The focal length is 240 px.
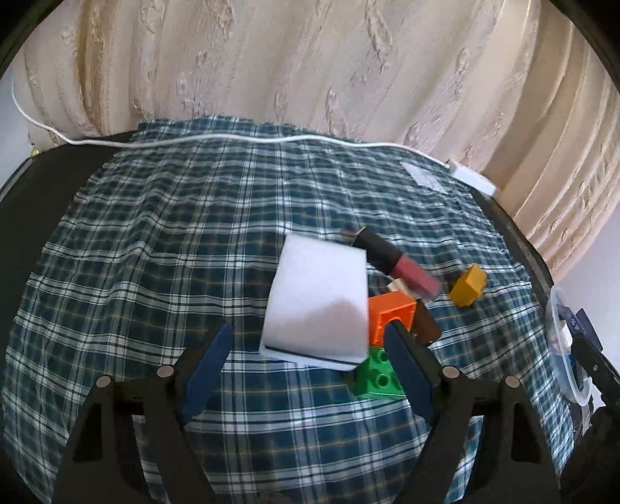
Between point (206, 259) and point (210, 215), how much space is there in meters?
0.05

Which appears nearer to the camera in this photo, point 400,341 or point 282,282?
point 400,341

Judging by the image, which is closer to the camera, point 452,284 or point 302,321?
point 302,321

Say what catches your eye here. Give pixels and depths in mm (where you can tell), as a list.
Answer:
- white foam block (317, 306): 134 mm
- cream curtain (310, 70): 286 mm
- orange plastic brick (391, 314)
- yellow plastic brick (468, 284): 179 mm
- bench (155, 252): 161 mm
- white cable (232, 137)

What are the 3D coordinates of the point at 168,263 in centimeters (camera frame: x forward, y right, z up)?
(15.9, -10.4, -0.3)

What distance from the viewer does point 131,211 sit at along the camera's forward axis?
18.4 cm

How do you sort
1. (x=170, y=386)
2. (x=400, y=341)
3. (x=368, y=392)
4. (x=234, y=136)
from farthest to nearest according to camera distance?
(x=234, y=136) > (x=368, y=392) > (x=400, y=341) > (x=170, y=386)

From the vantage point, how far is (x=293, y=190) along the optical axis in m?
0.25

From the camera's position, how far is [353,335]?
127 millimetres

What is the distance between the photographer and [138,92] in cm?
24.3

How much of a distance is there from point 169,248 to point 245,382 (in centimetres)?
11.8

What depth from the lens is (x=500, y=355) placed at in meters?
0.17

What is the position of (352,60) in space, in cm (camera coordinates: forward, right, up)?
(27.4, 7.4, 31.5)

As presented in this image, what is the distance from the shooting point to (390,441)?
0.11 meters

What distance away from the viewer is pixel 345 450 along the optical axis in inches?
4.19

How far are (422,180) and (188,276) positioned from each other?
38.9cm

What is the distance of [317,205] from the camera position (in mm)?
236

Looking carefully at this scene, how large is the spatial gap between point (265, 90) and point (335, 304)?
34.8cm
